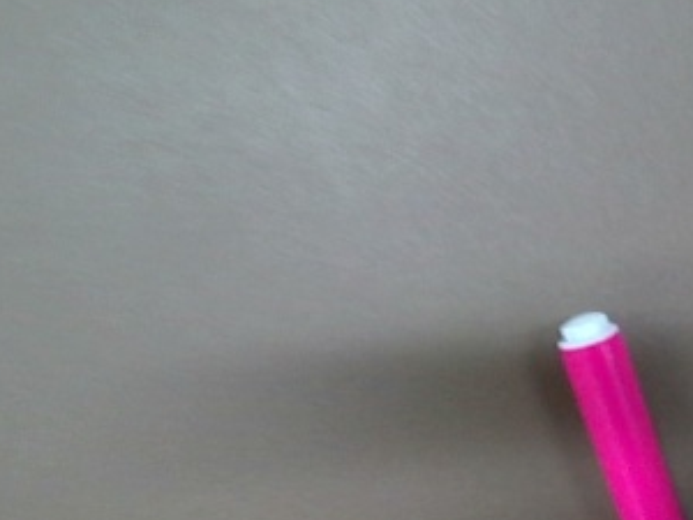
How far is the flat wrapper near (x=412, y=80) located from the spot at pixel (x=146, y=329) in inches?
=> not visible
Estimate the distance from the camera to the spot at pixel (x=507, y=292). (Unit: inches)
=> 8.8 inches
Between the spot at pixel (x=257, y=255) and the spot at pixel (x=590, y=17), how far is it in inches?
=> 3.9 inches
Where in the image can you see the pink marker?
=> (x=641, y=509)
